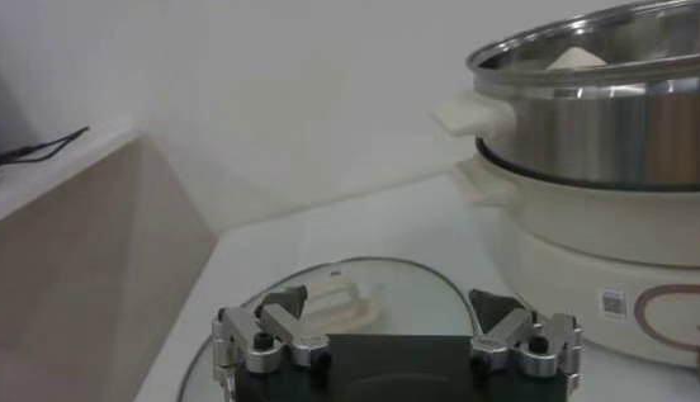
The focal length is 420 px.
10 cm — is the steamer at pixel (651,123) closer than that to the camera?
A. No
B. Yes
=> A. No
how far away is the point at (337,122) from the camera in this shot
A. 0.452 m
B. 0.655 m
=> B. 0.655 m
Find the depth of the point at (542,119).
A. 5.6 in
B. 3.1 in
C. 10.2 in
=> C. 10.2 in
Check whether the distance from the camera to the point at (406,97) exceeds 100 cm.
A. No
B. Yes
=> A. No
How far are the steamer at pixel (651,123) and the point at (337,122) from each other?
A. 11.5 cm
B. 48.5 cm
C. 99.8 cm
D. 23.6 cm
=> B. 48.5 cm
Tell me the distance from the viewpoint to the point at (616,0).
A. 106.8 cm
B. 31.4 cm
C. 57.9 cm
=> C. 57.9 cm
